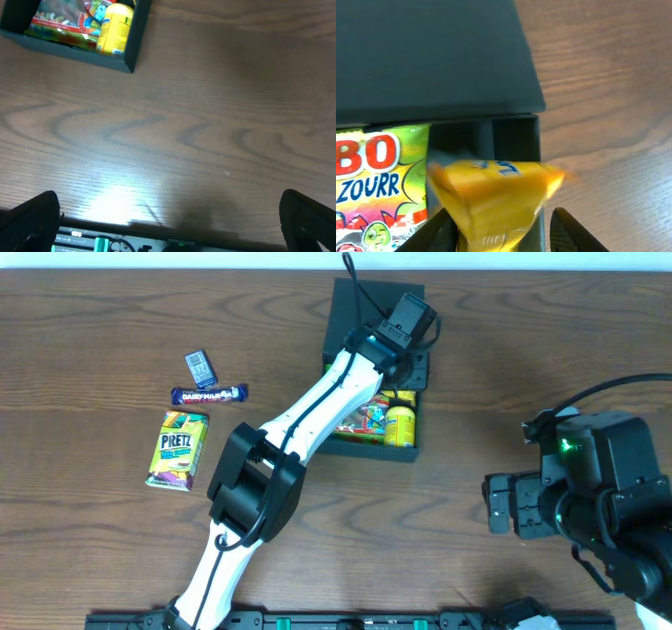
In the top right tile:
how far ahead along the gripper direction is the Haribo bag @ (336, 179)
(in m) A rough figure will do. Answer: 0.05 m.
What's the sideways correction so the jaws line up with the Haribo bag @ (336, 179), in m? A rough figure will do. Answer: 0.10 m to the left.
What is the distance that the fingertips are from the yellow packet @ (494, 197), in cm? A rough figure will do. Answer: 2 cm.
